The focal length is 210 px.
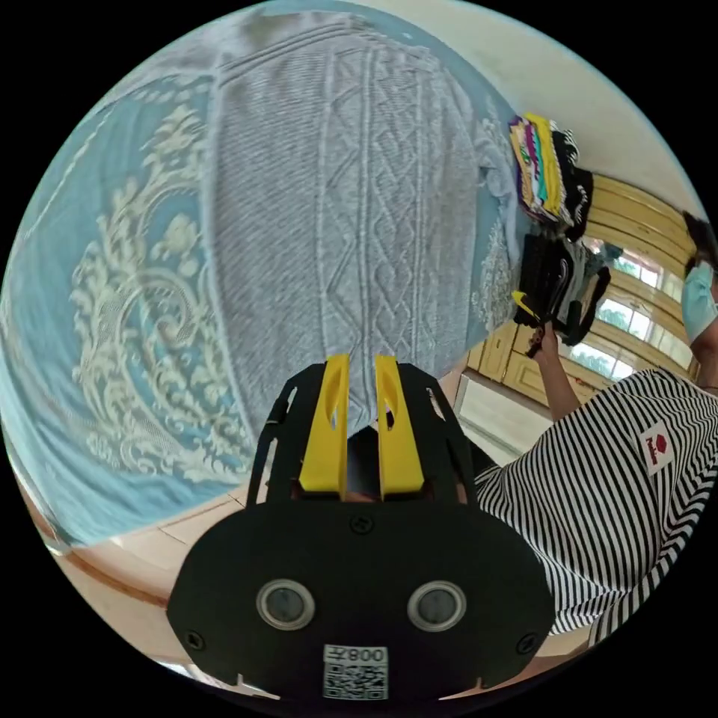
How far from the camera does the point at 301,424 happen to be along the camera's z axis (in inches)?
3.15

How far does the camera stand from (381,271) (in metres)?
0.237

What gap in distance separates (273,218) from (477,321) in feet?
1.516

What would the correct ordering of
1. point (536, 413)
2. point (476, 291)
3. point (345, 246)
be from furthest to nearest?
point (536, 413) > point (476, 291) > point (345, 246)

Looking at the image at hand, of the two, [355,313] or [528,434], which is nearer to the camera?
[355,313]

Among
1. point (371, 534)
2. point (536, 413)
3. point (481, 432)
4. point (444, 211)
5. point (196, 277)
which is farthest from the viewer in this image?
point (481, 432)

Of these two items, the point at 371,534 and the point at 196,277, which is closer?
the point at 371,534

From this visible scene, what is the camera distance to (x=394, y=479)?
0.063m

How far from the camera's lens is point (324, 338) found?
0.228m

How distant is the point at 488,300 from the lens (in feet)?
1.488

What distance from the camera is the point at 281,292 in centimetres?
18.2

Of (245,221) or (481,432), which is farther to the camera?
(481,432)

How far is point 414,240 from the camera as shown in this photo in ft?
0.806

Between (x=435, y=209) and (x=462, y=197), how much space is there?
0.290ft

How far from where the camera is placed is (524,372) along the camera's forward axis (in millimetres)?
1268

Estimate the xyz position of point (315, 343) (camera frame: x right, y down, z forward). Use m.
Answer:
(-0.050, -0.024, 0.225)

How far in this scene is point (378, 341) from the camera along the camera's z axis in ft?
0.905

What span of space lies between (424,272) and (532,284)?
0.605m

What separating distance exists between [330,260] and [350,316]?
0.220ft

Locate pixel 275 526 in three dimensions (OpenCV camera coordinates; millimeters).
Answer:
(-24, 44, 44)

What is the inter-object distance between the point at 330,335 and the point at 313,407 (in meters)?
0.154

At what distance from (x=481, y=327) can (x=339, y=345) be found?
1.317 ft

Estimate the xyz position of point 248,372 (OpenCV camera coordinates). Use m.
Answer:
(-0.113, 0.006, 0.192)
